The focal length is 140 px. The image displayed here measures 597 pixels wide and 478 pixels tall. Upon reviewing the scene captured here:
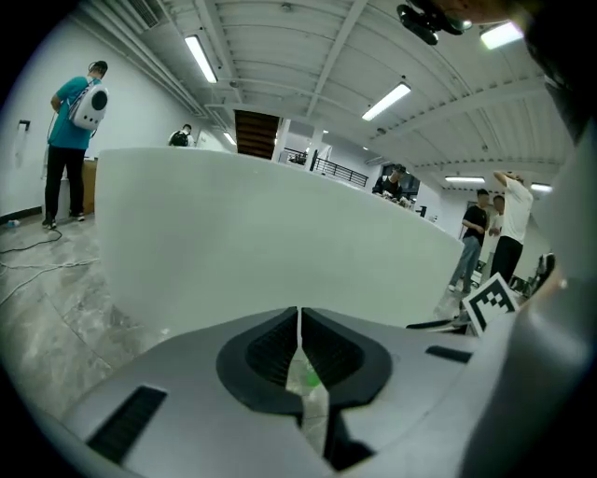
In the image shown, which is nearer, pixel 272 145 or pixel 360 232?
pixel 360 232

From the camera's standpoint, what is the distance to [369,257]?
0.317 metres

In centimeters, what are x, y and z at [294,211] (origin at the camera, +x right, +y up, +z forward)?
(-0.6, 5.1, 26.5)

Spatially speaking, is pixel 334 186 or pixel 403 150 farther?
pixel 403 150

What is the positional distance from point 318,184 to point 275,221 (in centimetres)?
10.9

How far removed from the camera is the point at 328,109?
261.4cm

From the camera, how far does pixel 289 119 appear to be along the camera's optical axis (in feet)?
9.805

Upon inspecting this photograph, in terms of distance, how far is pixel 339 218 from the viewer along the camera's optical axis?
280 mm

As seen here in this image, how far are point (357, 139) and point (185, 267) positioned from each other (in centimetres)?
458.6

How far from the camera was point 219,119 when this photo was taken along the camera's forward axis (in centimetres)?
330.2

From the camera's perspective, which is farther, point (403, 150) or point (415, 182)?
point (415, 182)

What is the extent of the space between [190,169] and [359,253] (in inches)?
15.66

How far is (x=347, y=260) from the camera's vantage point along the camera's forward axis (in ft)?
1.018

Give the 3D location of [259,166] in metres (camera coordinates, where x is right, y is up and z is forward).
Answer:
(-0.068, 0.130, 0.234)

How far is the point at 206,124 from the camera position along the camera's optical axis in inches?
142.72

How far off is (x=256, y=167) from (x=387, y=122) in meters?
3.895

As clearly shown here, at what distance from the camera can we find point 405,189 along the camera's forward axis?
244.02 inches
